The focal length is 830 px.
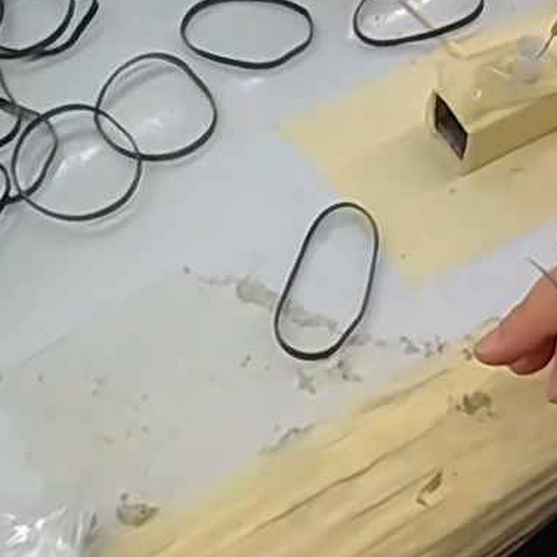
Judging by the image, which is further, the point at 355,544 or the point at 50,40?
the point at 50,40

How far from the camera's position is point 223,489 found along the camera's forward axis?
0.319m

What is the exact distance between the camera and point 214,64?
1.357 ft

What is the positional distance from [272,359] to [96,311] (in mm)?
78

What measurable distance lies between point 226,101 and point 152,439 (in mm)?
165

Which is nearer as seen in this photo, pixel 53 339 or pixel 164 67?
pixel 53 339

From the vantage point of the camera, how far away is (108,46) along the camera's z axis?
426 mm

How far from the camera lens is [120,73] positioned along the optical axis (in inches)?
16.38

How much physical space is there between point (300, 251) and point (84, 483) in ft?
0.412

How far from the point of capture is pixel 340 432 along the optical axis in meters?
0.323

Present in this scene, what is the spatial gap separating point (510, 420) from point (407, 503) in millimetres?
51

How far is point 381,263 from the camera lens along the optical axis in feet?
1.160

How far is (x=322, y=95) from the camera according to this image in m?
0.401

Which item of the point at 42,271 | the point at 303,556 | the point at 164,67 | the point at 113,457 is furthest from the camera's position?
the point at 164,67

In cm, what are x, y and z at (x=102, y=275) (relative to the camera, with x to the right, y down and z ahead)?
(-7.5, -0.2, 36.6)

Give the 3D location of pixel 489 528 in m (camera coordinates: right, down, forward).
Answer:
(0.078, 0.091, 0.308)

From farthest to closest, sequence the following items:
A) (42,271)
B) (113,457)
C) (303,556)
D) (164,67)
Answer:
(164,67) > (42,271) > (113,457) > (303,556)

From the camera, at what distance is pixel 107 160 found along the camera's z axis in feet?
1.288

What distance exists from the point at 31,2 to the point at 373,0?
0.596 ft

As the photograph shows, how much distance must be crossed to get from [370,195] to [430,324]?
0.065m

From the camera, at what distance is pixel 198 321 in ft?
1.159

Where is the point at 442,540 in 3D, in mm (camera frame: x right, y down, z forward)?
(59, 93, 302)
